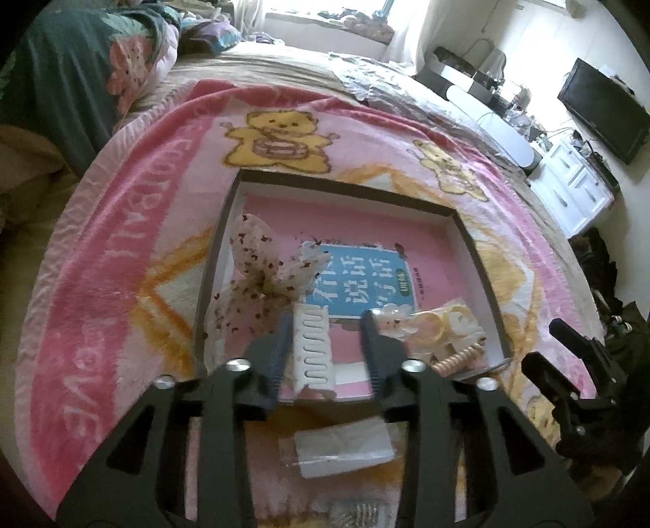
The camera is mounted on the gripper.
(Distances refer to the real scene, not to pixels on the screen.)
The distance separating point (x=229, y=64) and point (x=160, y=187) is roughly 29 inches.
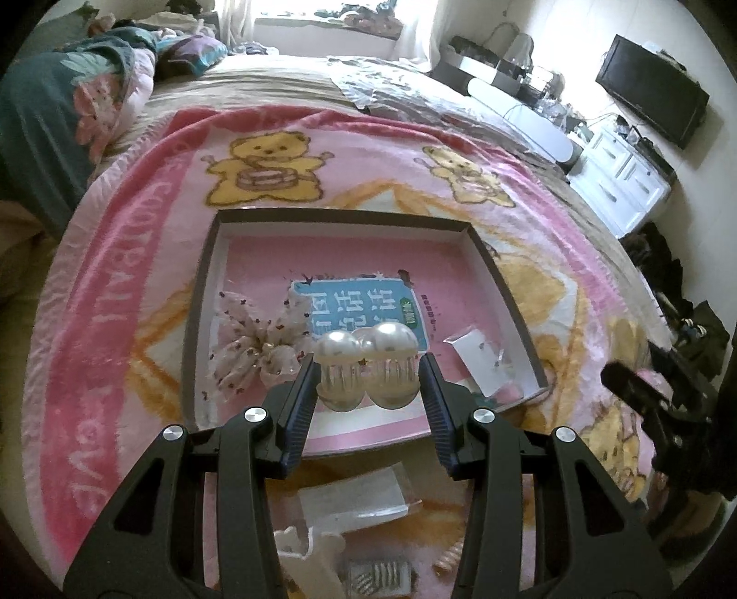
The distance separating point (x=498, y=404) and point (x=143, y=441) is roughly 12 inches.
